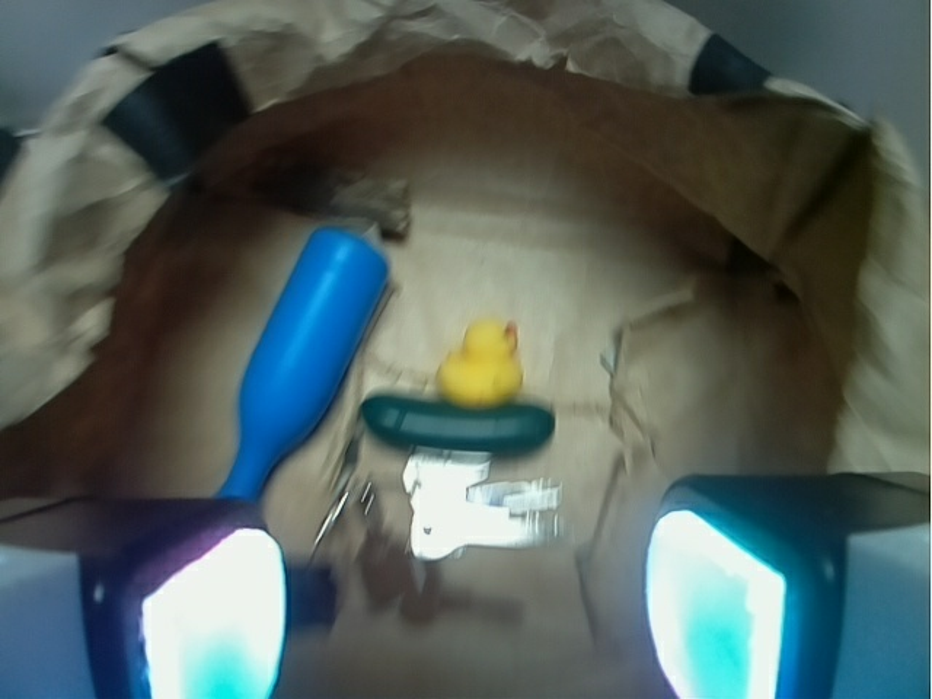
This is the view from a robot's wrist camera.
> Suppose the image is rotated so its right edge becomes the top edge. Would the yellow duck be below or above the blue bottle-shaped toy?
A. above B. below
A.
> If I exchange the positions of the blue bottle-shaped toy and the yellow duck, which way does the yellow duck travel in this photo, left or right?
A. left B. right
A.
